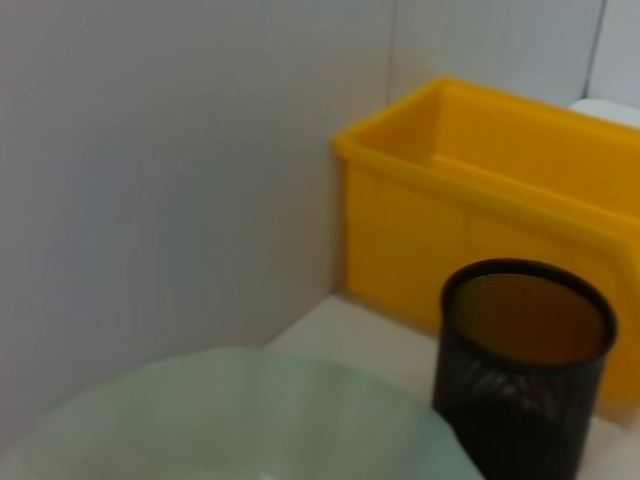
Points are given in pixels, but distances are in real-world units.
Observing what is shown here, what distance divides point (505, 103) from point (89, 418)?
34.1 centimetres

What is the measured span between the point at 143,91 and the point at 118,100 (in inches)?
0.54

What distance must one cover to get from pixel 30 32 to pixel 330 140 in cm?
22.6

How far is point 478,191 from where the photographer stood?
45.8 cm

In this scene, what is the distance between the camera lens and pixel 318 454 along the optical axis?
0.423 metres

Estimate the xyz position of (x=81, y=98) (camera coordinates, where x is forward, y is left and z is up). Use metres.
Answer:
(0.338, 0.095, 0.057)

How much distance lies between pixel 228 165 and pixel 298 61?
71 mm

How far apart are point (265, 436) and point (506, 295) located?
0.144 metres

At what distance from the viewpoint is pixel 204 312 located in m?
0.458

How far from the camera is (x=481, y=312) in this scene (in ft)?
1.439

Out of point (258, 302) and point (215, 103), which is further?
point (258, 302)

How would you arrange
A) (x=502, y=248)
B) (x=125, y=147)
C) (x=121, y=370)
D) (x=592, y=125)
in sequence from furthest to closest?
(x=592, y=125)
(x=502, y=248)
(x=121, y=370)
(x=125, y=147)

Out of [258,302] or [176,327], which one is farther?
[258,302]

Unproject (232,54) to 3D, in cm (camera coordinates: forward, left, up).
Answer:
(40.3, 4.2, 8.9)

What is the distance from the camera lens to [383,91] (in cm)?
53.7

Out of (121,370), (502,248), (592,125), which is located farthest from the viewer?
(592,125)

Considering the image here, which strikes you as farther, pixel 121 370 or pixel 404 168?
pixel 404 168

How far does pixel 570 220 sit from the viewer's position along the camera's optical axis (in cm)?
43.1

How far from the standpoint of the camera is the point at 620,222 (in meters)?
0.550

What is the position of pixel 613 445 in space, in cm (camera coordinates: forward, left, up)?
(46.1, -16.2, -11.3)

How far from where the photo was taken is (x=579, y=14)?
78.8 centimetres

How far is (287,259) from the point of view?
0.510 m
